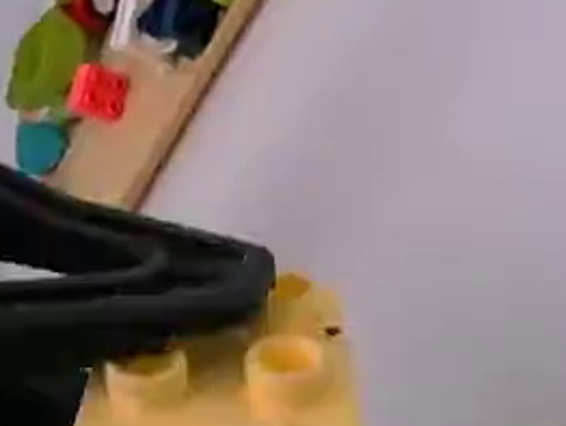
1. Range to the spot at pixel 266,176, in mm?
roughly 428 millimeters
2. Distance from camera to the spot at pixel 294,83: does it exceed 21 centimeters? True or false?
true
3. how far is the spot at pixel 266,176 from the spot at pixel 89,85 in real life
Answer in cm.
roughly 19.0 centimeters
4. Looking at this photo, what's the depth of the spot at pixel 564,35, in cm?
roughly 31.4 centimeters
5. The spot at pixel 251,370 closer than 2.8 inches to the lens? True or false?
false
